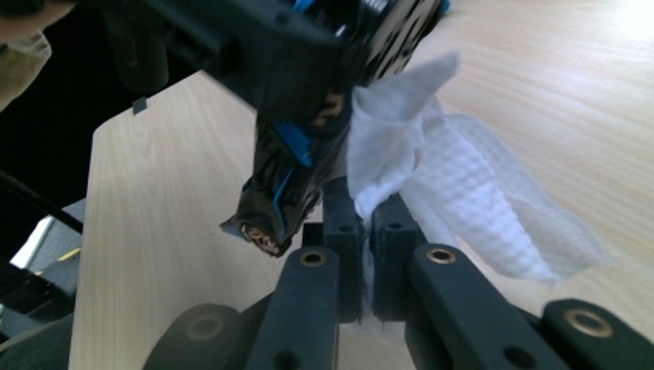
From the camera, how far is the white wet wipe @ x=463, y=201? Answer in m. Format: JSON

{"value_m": 0.107}

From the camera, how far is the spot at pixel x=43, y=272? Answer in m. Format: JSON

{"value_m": 1.392}

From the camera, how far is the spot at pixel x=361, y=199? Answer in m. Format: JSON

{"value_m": 0.091}

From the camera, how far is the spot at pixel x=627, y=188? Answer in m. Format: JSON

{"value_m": 0.174}

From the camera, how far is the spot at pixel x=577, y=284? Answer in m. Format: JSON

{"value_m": 0.148}

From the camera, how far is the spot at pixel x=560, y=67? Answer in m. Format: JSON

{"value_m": 0.257}

